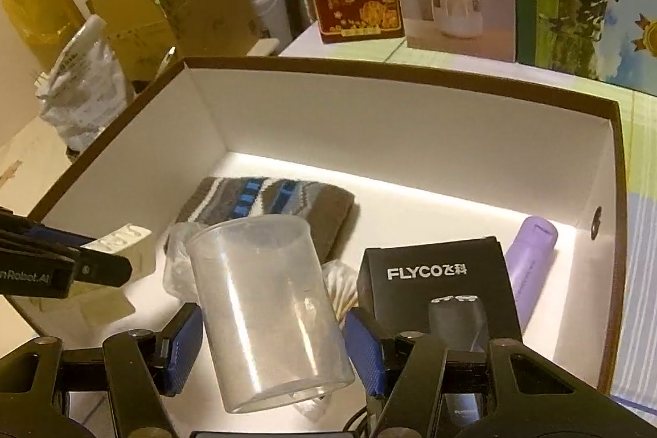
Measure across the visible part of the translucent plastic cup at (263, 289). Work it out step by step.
Actual span ≈ 6.6 cm
Opposite edges: (245, 218), (292, 403)
Apparent span = √((292 − 245)² + (403 − 218)²) = 191 px
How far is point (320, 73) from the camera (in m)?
0.286
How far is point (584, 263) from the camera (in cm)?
20.1
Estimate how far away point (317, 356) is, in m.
0.131
